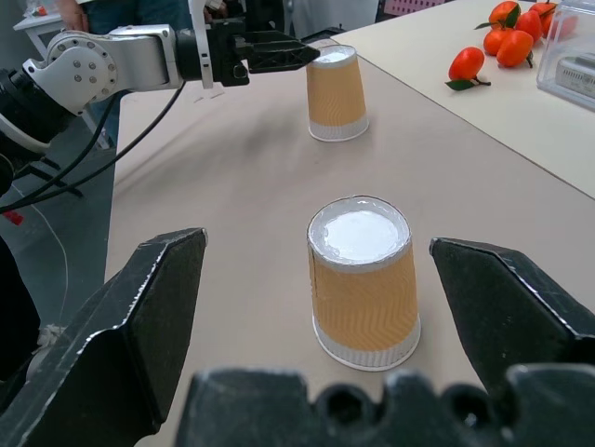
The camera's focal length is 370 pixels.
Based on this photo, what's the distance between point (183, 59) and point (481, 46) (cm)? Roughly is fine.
44 centimeters
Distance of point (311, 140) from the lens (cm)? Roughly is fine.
44 centimeters
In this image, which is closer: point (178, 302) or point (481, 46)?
point (178, 302)
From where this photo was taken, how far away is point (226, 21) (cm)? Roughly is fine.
35 centimeters
